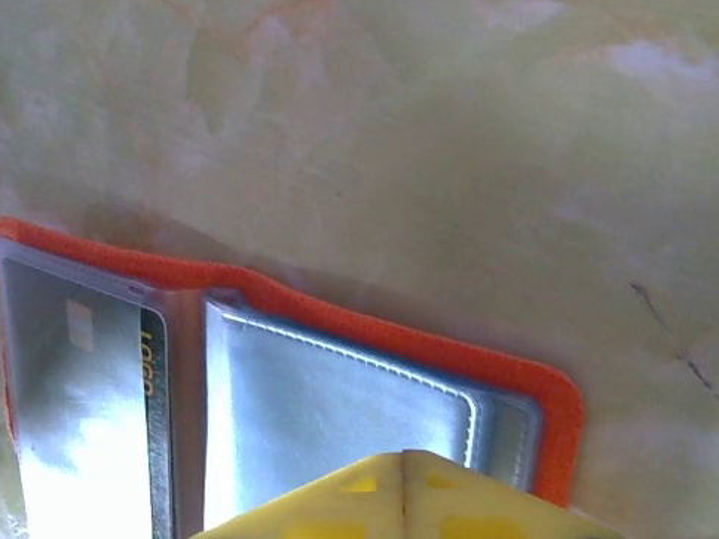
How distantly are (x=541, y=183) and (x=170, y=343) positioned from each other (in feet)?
0.26

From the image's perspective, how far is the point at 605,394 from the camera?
0.287 ft

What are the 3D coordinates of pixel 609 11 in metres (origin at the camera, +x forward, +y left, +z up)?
(0.075, -0.034, 0.035)

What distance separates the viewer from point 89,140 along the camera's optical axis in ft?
0.47

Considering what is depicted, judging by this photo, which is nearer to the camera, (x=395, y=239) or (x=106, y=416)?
(x=395, y=239)

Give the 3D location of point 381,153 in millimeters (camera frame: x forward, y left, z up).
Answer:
(100, -4, 20)

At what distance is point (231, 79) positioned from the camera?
11.4cm

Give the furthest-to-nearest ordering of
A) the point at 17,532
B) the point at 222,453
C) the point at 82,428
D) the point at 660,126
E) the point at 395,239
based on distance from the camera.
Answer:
1. the point at 17,532
2. the point at 82,428
3. the point at 222,453
4. the point at 395,239
5. the point at 660,126

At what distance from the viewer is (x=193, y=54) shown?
0.12 metres

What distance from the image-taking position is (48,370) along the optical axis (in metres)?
0.15

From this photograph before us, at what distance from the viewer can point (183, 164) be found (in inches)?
5.01

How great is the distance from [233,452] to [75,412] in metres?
0.05

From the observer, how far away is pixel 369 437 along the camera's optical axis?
10.4 centimetres

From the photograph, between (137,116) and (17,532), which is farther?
(17,532)

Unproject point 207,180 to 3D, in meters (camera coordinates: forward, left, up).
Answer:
(0.124, 0.032, 0.019)

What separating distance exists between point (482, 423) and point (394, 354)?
0.02 m

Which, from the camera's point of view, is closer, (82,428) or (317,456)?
(317,456)

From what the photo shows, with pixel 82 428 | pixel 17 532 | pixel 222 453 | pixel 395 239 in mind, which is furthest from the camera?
pixel 17 532

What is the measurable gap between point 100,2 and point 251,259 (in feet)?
0.22

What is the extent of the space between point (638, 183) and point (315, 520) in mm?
62

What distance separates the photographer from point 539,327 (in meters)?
0.09

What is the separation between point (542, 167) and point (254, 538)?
63 mm

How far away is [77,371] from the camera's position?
0.14m
